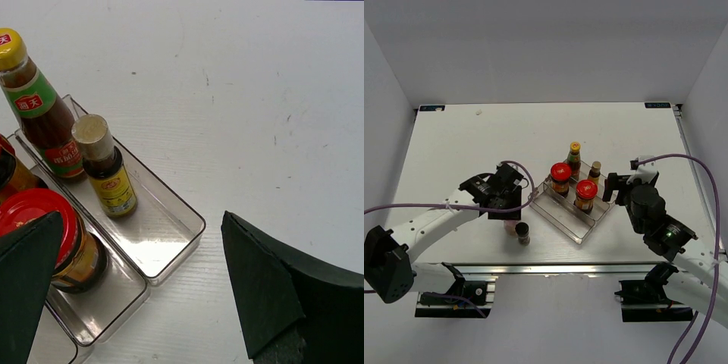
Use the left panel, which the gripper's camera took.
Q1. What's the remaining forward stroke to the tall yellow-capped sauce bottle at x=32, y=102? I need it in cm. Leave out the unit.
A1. 13.1

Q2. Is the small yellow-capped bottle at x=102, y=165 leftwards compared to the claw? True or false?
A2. True

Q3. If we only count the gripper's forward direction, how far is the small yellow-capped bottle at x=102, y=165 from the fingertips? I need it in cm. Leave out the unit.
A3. 9.0

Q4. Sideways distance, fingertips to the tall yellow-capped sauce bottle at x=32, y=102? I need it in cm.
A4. left 9.8

